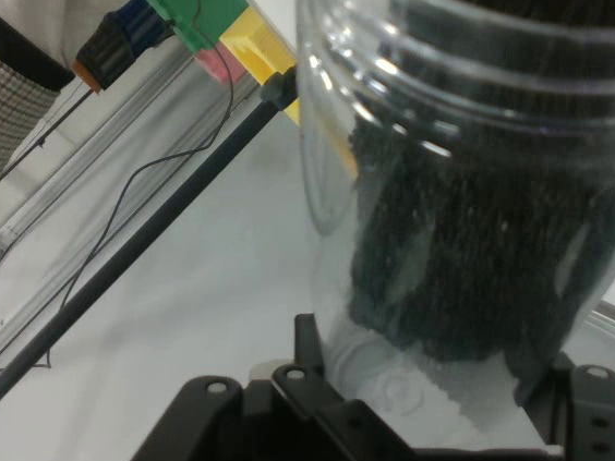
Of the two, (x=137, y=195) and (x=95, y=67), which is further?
(x=95, y=67)

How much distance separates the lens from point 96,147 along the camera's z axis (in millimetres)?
2554

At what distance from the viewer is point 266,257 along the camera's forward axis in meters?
1.337

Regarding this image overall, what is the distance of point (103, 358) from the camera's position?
1461 mm

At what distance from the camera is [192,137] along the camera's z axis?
6.805ft

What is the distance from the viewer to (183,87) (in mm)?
2420

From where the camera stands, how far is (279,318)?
119.0cm

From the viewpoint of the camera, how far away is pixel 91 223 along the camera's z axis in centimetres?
213.9

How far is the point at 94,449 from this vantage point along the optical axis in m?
1.262

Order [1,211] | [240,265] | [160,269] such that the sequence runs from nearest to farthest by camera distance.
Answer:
1. [240,265]
2. [160,269]
3. [1,211]

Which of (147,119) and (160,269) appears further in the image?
(147,119)

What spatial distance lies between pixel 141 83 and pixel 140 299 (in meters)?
1.445

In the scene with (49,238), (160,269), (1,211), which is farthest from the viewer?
(1,211)

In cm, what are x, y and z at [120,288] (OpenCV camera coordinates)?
(-45.8, 14.2, 162.0)

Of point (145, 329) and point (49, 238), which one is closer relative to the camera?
point (145, 329)

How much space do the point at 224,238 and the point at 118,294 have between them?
328mm

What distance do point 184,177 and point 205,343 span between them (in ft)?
2.581

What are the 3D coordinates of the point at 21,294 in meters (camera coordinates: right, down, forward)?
(-0.906, 0.204, 2.104)

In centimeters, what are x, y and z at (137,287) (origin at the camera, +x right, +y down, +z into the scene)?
(-40.3, 13.5, 157.2)

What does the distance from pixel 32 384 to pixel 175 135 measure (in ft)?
3.050

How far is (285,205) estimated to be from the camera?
1.420 m

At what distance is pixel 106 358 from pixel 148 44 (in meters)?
1.402

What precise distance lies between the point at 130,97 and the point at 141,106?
125 mm
